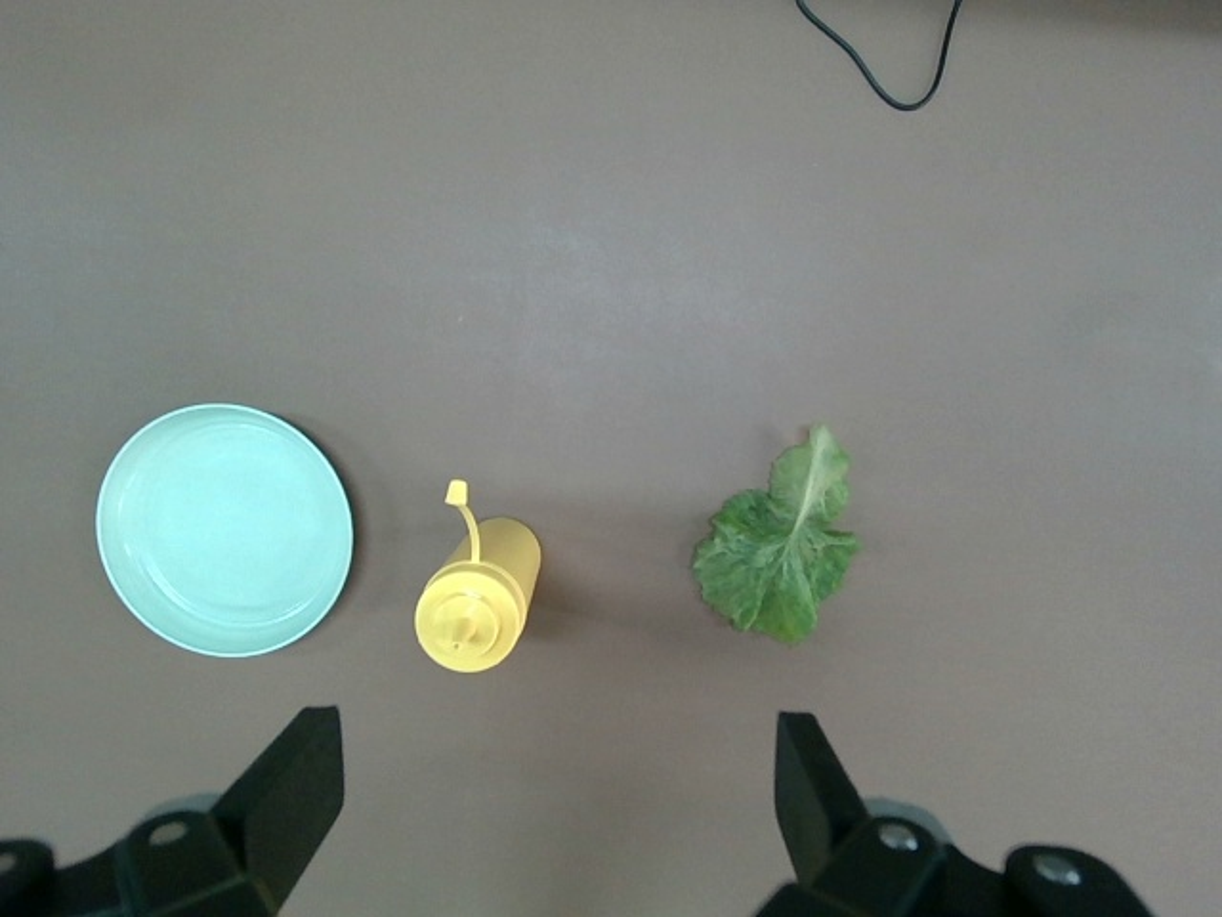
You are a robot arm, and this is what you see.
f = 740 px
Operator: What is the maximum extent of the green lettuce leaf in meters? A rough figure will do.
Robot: 0.16
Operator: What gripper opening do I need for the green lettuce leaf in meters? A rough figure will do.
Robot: 0.11
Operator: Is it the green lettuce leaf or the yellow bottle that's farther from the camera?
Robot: green lettuce leaf
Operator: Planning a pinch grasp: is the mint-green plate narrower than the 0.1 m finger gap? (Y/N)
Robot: N
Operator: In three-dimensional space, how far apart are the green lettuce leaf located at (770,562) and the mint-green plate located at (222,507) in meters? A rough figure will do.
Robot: 0.43
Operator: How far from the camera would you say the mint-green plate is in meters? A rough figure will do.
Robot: 0.58
